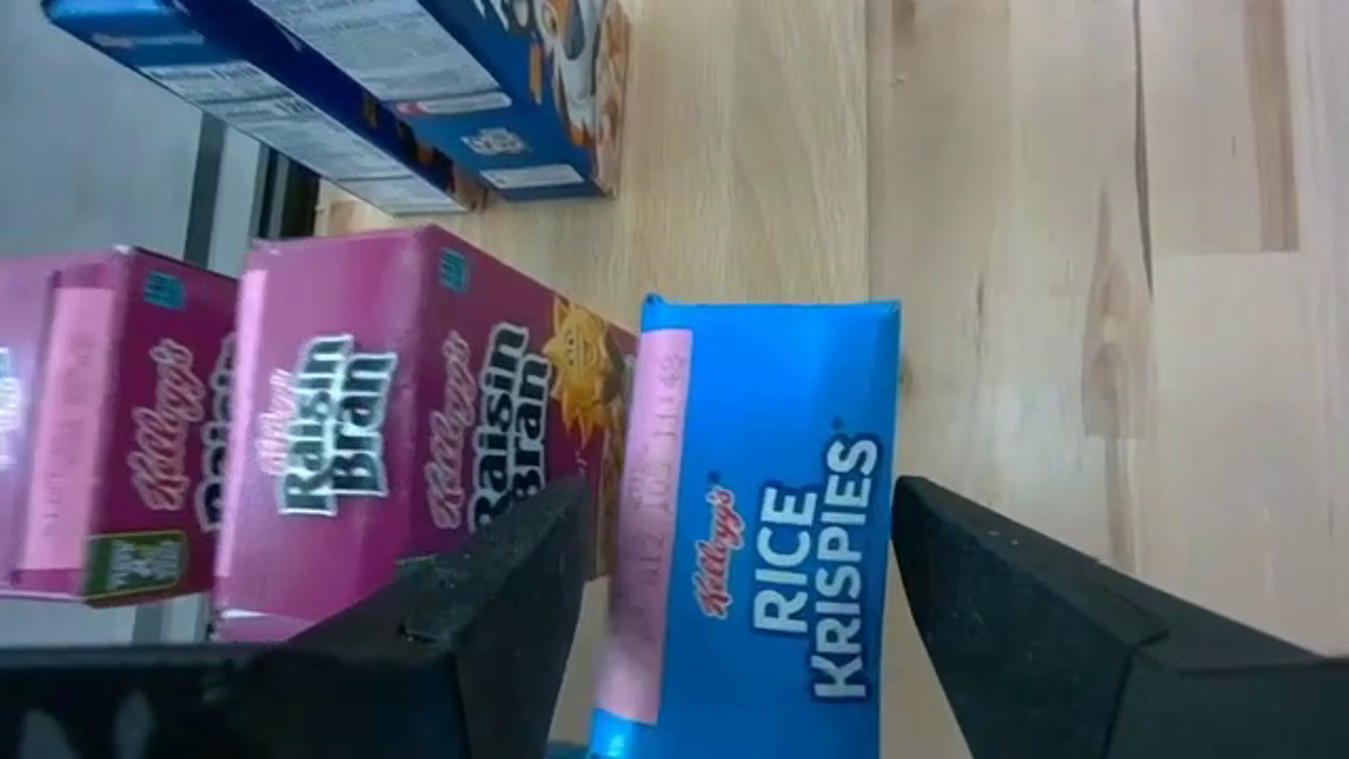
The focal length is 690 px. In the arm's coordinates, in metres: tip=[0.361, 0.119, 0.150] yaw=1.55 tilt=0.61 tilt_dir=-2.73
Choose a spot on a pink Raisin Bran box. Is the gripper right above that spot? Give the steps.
Pink Raisin Bran box: at (114, 315)
Going straight down, the gripper lands at: (743, 505)
Gap right in the image ≈ -0.123 m
Gap up in the image ≈ 0.038 m
Image right, in the arm's axes = (cos(yaw), sin(yaw)) = (cos(1.55), sin(1.55)) = (0.021, 1.000)
Image up, in the arm's axes = (-sin(yaw), cos(yaw)) = (-1.000, 0.021)
Move = gap right × image right + gap up × image up = -0.123 × (0.021, 1.000) + 0.038 × (-1.000, 0.021) = (-0.041, -0.122) m
New position = tip + move = (0.361, 0.119) + (-0.041, -0.122) = (0.320, -0.003) m
Length of the move = √((-0.041)² + (-0.122)²) = 0.129 m
Lined up (within 0.02 m)? 0.129 ≥ 0.02, so no
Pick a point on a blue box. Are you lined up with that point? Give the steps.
Blue box: at (203, 45)
Going straight down, the gripper lands at: (743, 505)
Gap right in the image ≈ -0.123 m
Gap up in the image ≈ 0.106 m
Image right, in the arm's axes = (cos(yaw), sin(yaw)) = (cos(1.55), sin(1.55)) = (0.021, 1.000)
Image up, in the arm's axes = (-sin(yaw), cos(yaw)) = (-1.000, 0.021)
Move = gap right × image right + gap up × image up = -0.123 × (0.021, 1.000) + 0.106 × (-1.000, 0.021) = (-0.109, -0.121) m
New position = tip + move = (0.361, 0.119) + (-0.109, -0.121) = (0.252, -0.002) m
Length of the move = √((-0.109)² + (-0.121)²) = 0.163 m
Lined up (within 0.02 m)? 0.163 ≥ 0.02, so no
